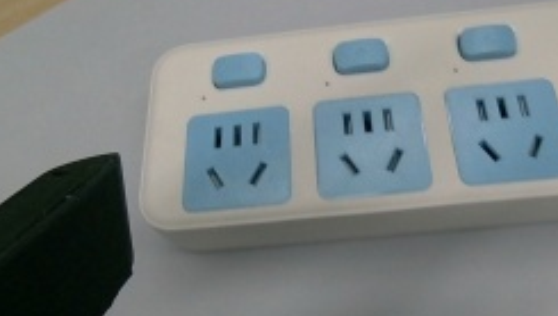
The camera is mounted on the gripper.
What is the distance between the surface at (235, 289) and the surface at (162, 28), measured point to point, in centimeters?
My estimate is 12.5 cm.
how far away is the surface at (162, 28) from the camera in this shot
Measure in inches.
9.0 in.
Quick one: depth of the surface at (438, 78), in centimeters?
I'd say 15.8 cm.
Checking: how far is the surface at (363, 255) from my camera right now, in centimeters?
Close to 16.7 cm.
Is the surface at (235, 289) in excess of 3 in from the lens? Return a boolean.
True
